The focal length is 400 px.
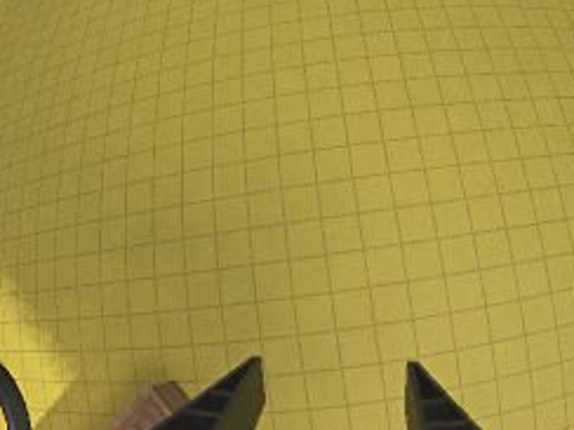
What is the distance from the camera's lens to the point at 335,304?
20.9 cm

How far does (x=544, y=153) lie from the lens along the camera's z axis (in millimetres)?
207

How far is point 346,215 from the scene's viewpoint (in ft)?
0.722

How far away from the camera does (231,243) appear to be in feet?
0.748

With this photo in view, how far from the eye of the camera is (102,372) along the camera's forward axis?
0.735 ft

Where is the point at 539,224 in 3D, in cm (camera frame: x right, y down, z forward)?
(14.4, 0.5, 19.8)

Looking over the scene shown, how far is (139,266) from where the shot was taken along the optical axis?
235 mm

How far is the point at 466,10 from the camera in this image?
242 mm

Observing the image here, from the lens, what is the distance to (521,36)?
0.230m

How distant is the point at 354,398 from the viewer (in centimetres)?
19.5
